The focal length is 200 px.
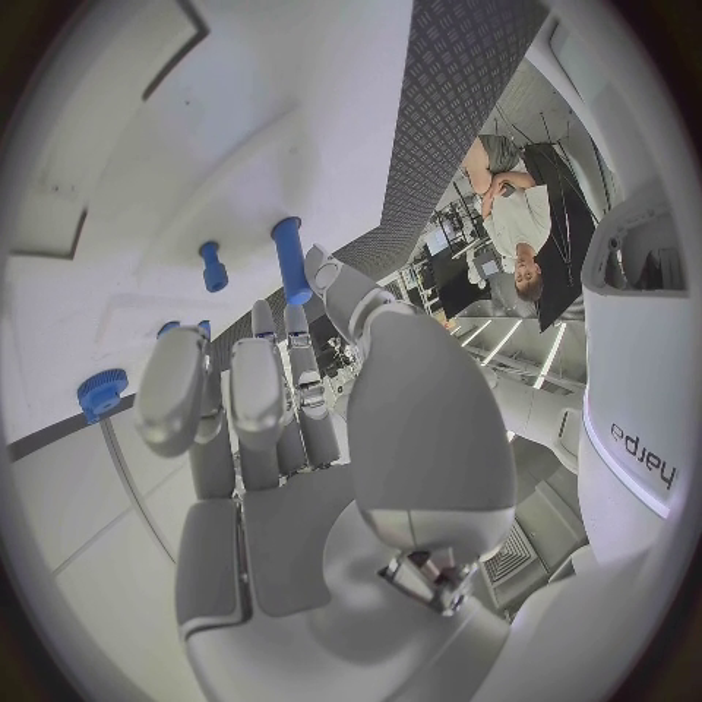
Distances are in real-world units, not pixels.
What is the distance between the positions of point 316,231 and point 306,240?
0.034 ft

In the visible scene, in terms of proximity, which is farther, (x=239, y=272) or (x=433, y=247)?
(x=433, y=247)

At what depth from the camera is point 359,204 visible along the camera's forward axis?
0.14 meters

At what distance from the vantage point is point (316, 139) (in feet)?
0.23

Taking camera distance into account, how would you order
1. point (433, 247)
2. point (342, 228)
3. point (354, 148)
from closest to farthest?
point (354, 148), point (342, 228), point (433, 247)

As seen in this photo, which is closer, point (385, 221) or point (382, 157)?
point (382, 157)

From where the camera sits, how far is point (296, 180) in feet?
0.29

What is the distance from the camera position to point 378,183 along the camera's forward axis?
0.13 metres

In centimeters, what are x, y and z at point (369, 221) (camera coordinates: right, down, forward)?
(2.5, -10.5, 18.5)

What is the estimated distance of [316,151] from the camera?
77 millimetres

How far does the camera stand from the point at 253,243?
114 mm

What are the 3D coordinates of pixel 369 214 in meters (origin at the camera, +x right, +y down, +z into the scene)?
(0.023, -0.104, 0.170)

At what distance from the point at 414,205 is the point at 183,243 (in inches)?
9.19

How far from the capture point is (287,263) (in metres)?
0.11

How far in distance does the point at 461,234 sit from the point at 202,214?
9.173ft

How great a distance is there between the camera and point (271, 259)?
0.15m

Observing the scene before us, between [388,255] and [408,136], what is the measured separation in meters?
0.27
